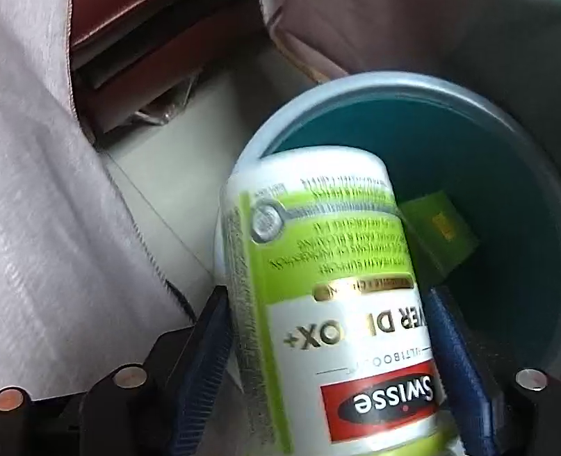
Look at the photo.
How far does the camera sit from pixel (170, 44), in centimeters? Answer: 51.8 cm
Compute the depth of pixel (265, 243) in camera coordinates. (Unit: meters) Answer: 0.097 m
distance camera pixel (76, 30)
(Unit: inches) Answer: 13.9 in
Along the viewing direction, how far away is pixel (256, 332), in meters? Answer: 0.094 m
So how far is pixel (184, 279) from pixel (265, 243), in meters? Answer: 0.579 m
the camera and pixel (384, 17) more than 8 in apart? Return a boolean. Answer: true
